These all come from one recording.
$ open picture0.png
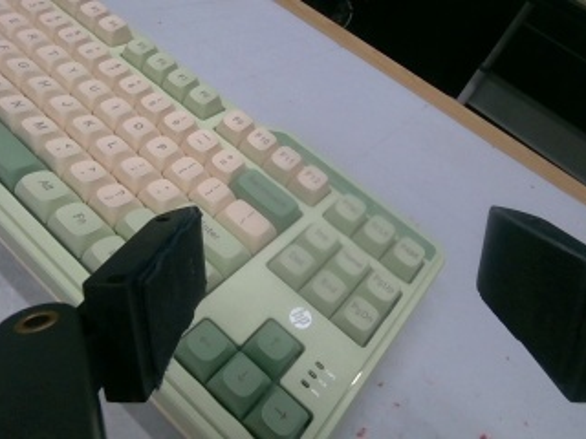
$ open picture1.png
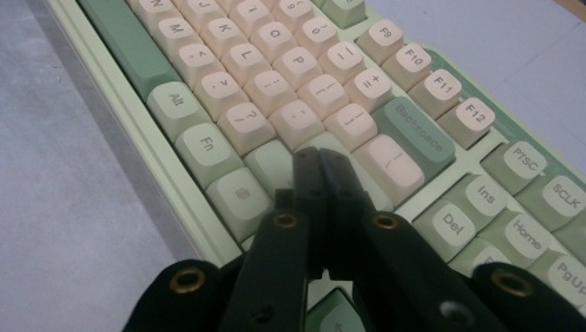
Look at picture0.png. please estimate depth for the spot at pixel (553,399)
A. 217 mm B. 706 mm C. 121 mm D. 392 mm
A
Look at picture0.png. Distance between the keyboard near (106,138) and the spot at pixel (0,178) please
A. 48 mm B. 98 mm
A
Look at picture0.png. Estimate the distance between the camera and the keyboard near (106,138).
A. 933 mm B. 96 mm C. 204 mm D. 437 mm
C
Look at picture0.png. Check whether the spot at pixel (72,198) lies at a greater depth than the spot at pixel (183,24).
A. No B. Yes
A
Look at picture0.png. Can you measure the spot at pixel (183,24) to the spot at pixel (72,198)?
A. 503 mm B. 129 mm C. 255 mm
C
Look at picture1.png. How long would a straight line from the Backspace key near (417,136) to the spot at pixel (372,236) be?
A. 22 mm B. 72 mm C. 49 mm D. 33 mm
B
